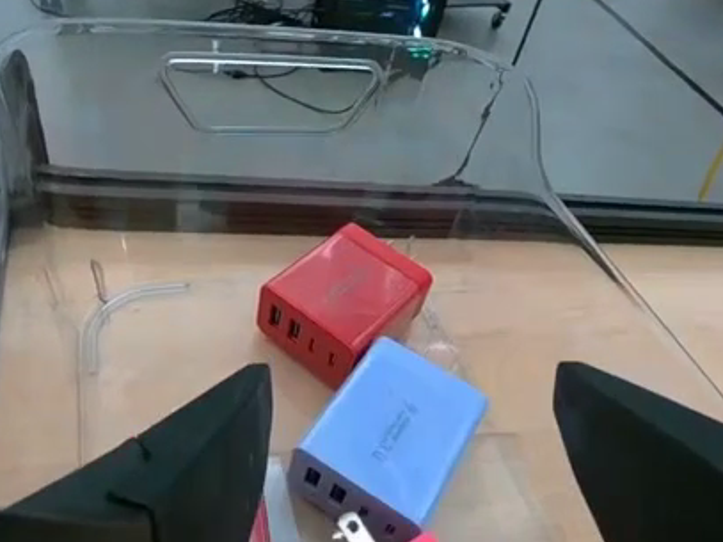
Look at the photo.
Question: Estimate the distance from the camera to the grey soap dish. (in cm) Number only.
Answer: Not in the image

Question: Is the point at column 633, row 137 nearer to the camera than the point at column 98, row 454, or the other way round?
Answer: point at column 98, row 454

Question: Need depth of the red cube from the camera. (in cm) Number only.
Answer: 22.6

